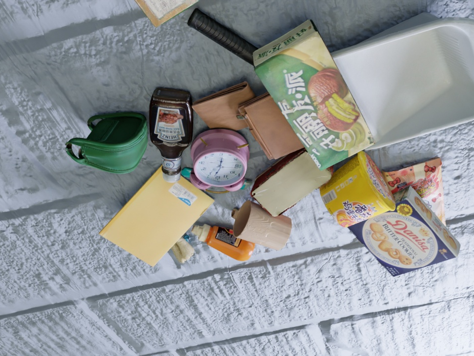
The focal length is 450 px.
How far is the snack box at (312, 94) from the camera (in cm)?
76.4
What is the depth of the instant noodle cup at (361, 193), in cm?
92.8
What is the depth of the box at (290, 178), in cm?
92.5
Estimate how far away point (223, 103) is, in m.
0.83
